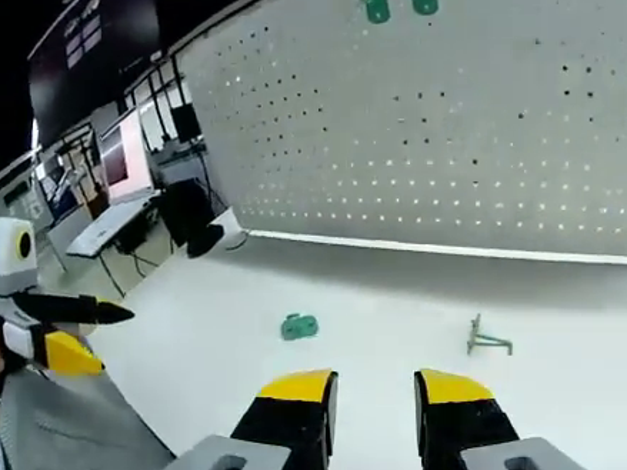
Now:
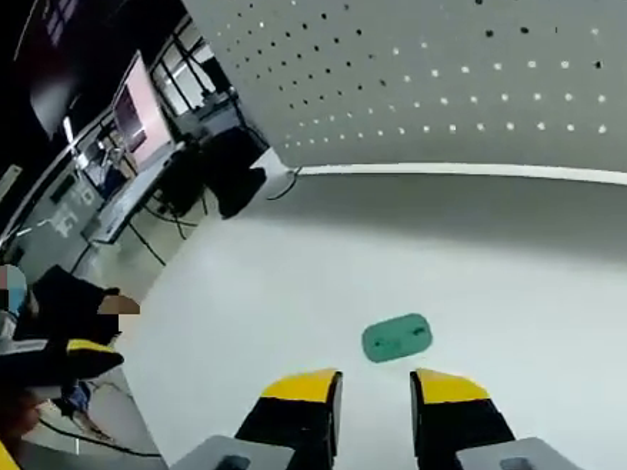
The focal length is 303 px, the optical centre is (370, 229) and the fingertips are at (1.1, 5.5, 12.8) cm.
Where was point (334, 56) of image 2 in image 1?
[293, 143]
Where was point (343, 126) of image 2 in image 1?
[288, 199]
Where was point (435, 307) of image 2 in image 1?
[324, 315]
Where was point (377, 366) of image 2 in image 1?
[288, 343]
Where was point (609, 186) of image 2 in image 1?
[478, 257]
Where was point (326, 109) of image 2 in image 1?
[278, 185]
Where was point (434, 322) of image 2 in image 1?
[321, 321]
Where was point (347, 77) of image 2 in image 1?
[300, 159]
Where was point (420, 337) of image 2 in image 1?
[311, 328]
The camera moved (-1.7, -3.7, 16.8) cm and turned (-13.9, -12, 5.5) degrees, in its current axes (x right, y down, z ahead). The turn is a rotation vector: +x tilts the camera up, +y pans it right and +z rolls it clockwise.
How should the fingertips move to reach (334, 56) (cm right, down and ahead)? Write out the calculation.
Match in image 1: (293, 143)
Lens distortion: too large to triangulate
Depth by eye: about 24.3 cm
Right of the camera: about -3.2 cm
Down from the camera: about -15.8 cm
From the fingertips = (right, down, depth) - fingertips = (-3.2, -15.8, 24.3) - (1.1, 5.5, 12.8) = (-4.3, -21.3, 11.5) cm
Between the fingers? no
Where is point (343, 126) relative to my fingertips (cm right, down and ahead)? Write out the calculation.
Match in image 1: (288, 199)
Lens distortion: too large to triangulate
Depth by eye: about 31.0 cm
Right of the camera: about -2.9 cm
Down from the camera: about -11.0 cm
From the fingertips = (right, down, depth) - fingertips = (-2.9, -11.0, 31.0) - (1.1, 5.5, 12.8) = (-4.0, -16.5, 18.2) cm
Between the fingers? no
